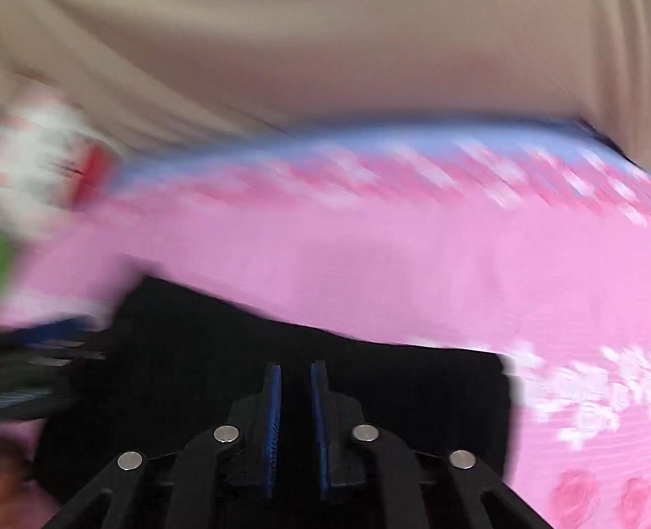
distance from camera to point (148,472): 0.053 m.
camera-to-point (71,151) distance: 0.529 m.
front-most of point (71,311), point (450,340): Point (450,340).
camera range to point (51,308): 0.332 m.
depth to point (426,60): 0.318 m.
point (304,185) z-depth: 0.392 m.
